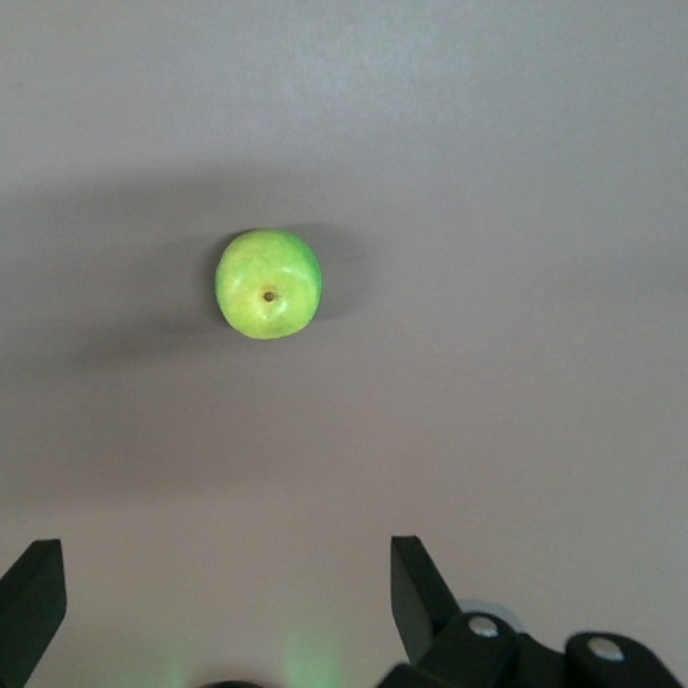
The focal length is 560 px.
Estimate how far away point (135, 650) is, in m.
0.620
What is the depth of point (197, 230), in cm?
44.3
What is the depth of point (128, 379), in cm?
49.2
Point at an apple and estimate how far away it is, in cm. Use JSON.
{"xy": [268, 273], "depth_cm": 38.6}
